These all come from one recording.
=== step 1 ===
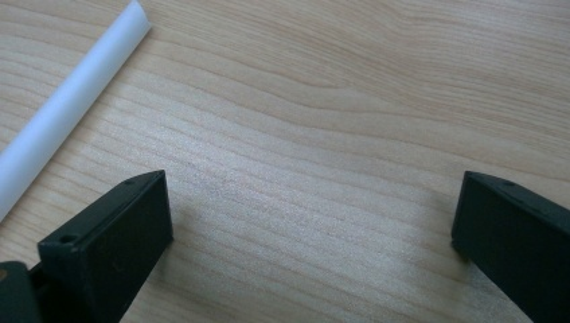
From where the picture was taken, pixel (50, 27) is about 5.1 in away.
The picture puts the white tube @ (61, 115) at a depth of 4.1 in.
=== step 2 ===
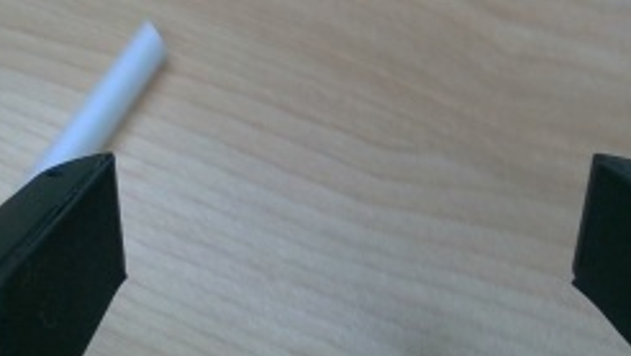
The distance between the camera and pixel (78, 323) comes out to 3.2 in.
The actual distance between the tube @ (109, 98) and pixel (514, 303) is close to 5.0 in.
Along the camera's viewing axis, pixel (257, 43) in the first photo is 4.9 in out.
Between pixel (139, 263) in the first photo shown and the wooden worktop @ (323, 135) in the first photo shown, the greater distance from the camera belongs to the wooden worktop @ (323, 135) in the first photo shown.
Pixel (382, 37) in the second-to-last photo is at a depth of 4.9 in.
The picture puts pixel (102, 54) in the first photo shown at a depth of 4.4 in.
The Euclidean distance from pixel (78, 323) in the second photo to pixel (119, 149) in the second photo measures 3.6 in.
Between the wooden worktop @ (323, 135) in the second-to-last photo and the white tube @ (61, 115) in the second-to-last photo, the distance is 3.7 in.
